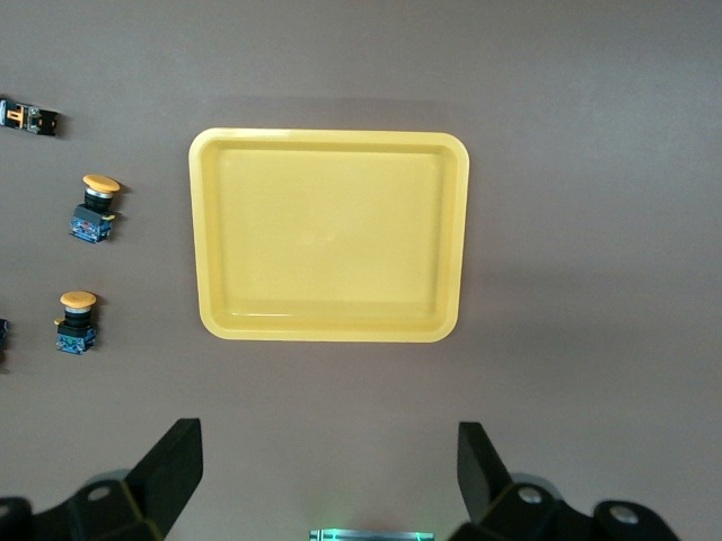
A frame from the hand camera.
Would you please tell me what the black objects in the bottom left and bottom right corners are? The gripper's fingers
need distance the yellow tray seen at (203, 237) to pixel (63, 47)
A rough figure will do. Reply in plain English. Between the yellow tray seen at (203, 237) and pixel (63, 47), the distance is 0.27 m.
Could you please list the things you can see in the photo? There is a yellow tray, some small blue and black parts, two of them with round orange-yellow tops, a glowing greenish strip, and two black gripper fingers on a grey surface.
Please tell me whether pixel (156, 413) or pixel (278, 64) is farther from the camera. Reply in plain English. Measured from the camera, the farther of pixel (156, 413) and pixel (278, 64) is pixel (156, 413).
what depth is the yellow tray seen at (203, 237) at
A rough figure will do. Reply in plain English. The scene depth at the yellow tray seen at (203, 237) is 0.54 m.
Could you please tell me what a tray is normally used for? A tray is normally used for holding or carrying items.
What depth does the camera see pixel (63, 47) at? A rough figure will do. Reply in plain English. The scene depth at pixel (63, 47) is 0.51 m.
